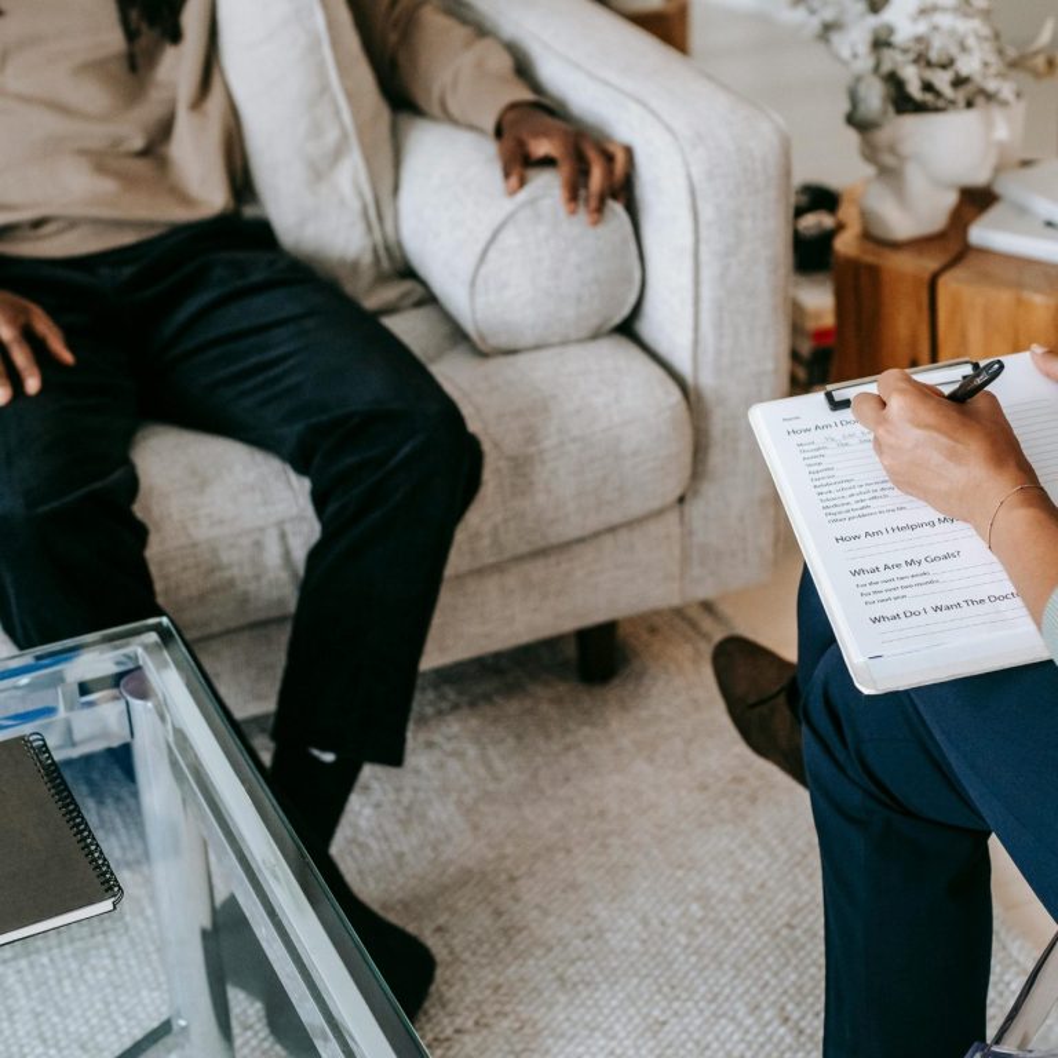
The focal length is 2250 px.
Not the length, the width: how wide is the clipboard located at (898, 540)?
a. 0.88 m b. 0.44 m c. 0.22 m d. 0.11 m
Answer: c
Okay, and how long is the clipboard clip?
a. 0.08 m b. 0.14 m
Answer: b
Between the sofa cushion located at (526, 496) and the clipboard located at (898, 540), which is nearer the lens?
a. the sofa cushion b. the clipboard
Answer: b
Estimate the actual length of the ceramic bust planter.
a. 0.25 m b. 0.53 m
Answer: a
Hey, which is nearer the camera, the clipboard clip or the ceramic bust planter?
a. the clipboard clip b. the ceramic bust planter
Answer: a
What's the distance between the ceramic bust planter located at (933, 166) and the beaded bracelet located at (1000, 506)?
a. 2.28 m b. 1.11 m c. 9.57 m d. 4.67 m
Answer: b
